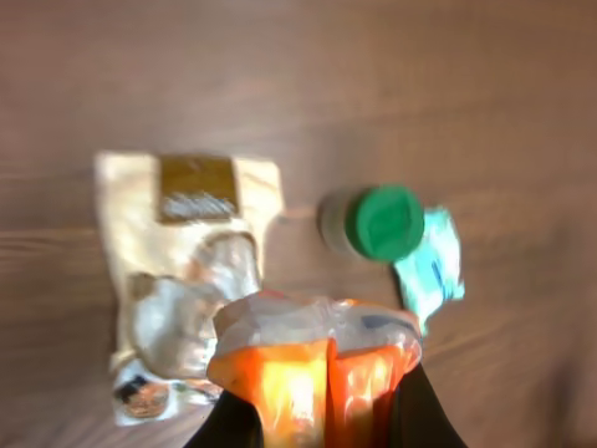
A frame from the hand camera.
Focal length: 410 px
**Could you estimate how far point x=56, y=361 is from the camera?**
33cm

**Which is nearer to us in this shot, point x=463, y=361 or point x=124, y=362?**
point x=124, y=362

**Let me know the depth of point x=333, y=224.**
37cm

